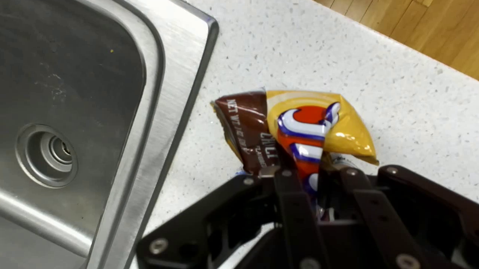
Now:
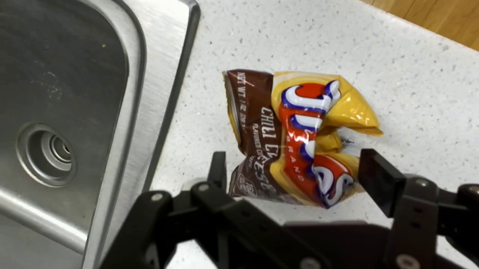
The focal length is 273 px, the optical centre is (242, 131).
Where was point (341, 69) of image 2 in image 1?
[347, 87]
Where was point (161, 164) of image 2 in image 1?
[172, 169]
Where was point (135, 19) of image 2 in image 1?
[155, 32]
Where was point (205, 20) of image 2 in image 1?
[223, 37]
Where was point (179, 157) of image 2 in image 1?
[191, 163]
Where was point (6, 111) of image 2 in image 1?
[7, 112]
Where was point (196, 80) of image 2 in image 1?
[211, 91]
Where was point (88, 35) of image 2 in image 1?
[96, 40]
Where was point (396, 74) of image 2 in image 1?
[396, 93]
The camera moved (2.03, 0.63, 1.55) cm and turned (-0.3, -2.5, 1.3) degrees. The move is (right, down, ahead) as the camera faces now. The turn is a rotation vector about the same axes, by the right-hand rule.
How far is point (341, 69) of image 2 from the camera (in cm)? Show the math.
Match in image 1: (347, 87)
Lens distortion: small
With the camera's turn undone = (347, 87) rotated by (0.3, 2.5, -1.3) degrees = (360, 82)
Disparity in x = 360 - 341 = 19 px
Pixels from centre = 360 - 242 = 118 px
Depth = (focal length × move right - pixels from centre × move ahead) / disparity = (273 × 2.03 - 118 × 1.55) / 19 = (554.19 - 182.9) / 19 = 371.29 / 19 = 19.5 cm
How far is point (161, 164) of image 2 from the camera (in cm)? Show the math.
Match in image 1: (172, 169)
Lens distortion: small
With the camera's turn undone = (172, 169) rotated by (0.3, 2.5, -1.3) degrees = (185, 169)
Disparity in x = 185 - 161 = 24 px
Pixels from centre = 185 - 242 = -57 px
Depth = (focal length × move right - pixels from centre × move ahead) / disparity = (273 × 2.03 - (-57) × 1.55) / 24 = (554.19 - (-88.35)) / 24 = 642.54 / 24 = 26.8 cm
